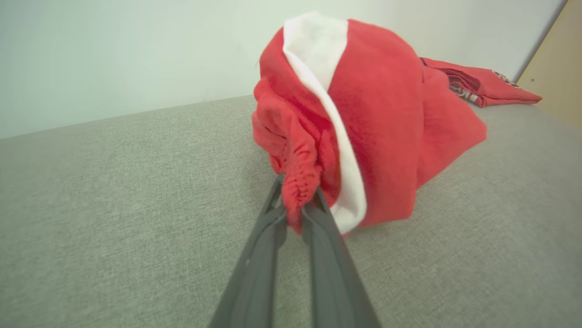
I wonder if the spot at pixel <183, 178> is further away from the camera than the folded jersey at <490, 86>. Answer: no
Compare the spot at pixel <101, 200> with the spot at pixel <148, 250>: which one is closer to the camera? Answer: the spot at pixel <148, 250>
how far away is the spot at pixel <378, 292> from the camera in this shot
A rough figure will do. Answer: 13 cm
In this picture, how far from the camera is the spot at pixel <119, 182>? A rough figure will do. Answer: 18 cm
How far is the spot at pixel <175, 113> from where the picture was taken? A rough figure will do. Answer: 28 cm
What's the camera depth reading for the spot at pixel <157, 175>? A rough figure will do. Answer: 19 cm
